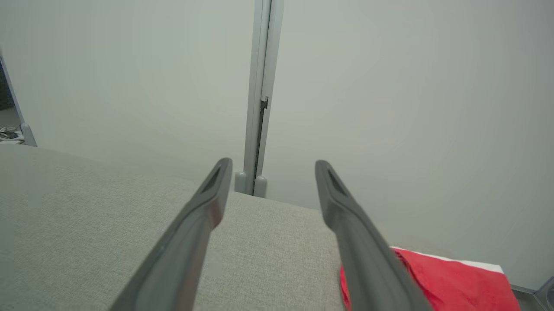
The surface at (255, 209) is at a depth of 387 mm.
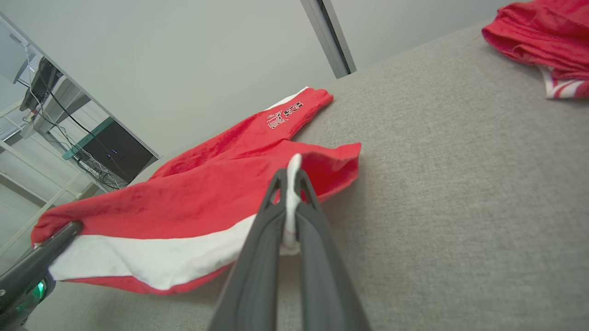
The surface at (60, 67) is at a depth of 889 mm.
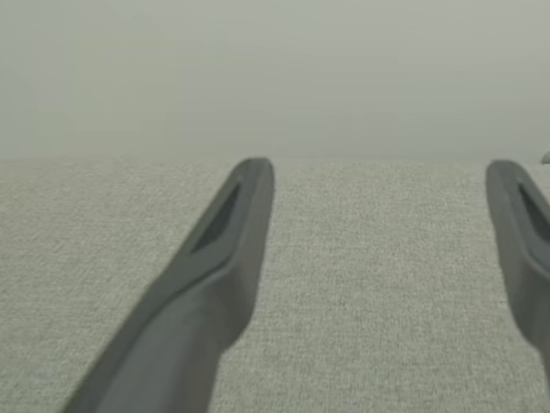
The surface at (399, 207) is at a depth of 382 mm.
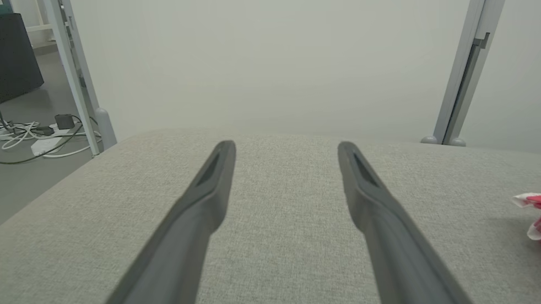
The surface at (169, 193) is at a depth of 320 mm.
